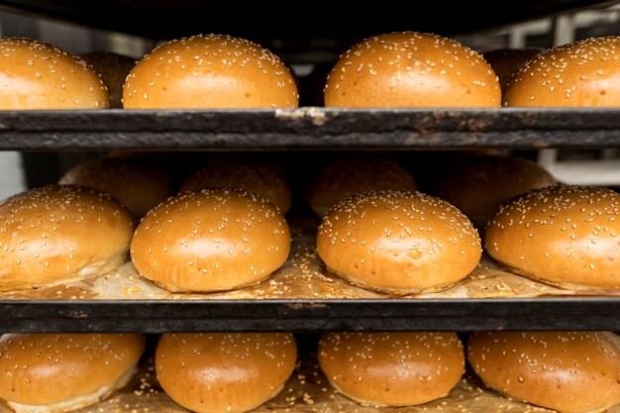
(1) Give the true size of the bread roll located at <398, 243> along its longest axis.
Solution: About 110 millimeters.
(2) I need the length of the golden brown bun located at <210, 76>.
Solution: It measures roughly 103 millimeters.
